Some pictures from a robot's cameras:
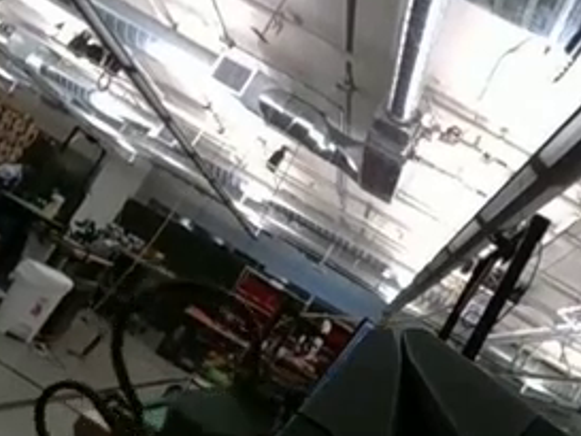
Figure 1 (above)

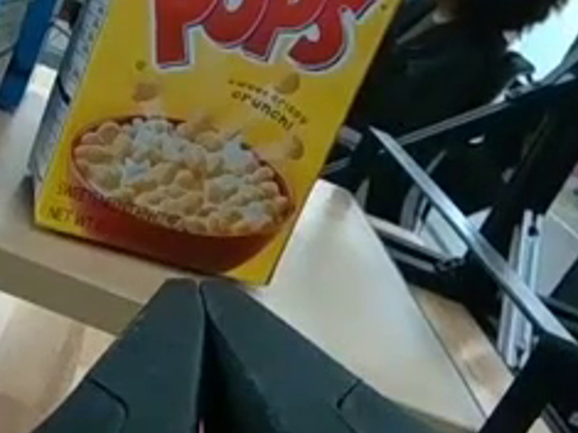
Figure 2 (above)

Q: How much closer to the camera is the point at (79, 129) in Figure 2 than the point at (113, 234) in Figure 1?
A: 5.08 meters
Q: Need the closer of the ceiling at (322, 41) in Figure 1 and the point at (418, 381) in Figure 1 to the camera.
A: The point at (418, 381) in Figure 1
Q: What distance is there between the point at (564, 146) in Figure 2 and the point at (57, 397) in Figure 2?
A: 0.57 meters
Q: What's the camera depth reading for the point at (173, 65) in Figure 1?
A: 5.20 meters
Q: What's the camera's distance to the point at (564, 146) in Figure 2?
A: 0.80 meters
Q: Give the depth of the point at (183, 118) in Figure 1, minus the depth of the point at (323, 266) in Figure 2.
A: 5.13 meters
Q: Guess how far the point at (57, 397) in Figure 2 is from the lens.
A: 0.40 meters
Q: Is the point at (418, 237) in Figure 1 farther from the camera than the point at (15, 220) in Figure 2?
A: Yes
